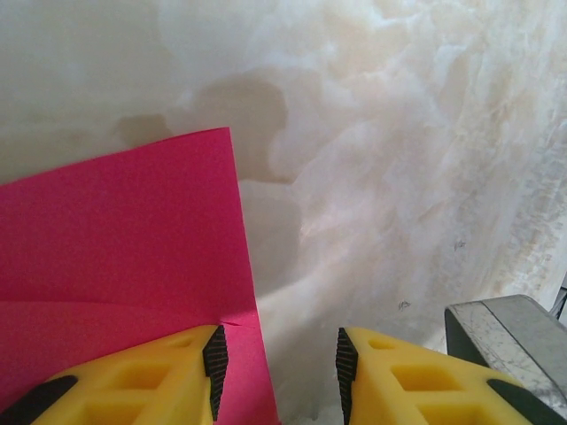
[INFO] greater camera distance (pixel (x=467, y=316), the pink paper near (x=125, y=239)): pixel (x=467, y=316)
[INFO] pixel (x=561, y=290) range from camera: 0.590 m
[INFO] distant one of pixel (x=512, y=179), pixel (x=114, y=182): pixel (x=512, y=179)
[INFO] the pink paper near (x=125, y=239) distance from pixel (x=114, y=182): 0.011 m
